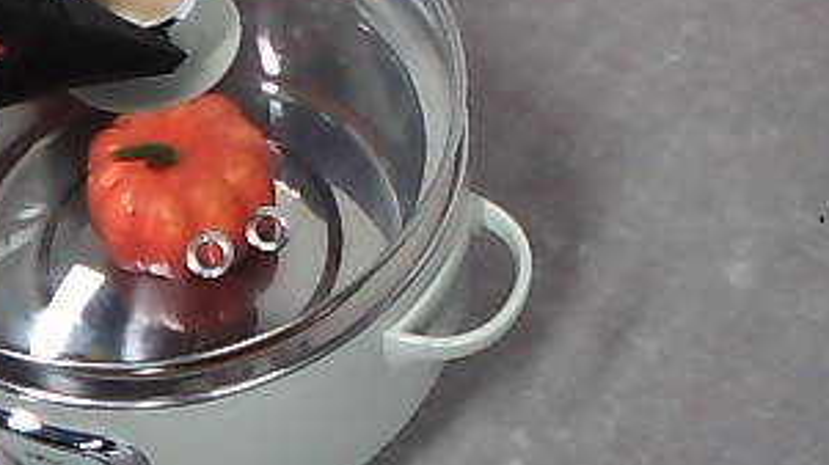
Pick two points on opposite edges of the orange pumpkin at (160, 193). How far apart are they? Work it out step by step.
Real size ≈ 7.7 cm
Edges: (89, 211), (270, 166)
Apparent size = sqrt((270 - 89)^2 + (211 - 166)^2) = 187 px
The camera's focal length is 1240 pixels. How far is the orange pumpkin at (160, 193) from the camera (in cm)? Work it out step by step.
Distance = focal length * real size / apparent size = 1240 * 7.7 / 187 = 51.1 cm
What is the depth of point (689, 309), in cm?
59.7
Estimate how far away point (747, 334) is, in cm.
59.0
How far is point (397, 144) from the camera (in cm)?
54.9
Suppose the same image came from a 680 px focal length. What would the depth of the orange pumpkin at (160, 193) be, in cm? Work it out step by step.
Distance = focal length * real size / apparent size = 680 * 7.7 / 187 = 28.0 cm
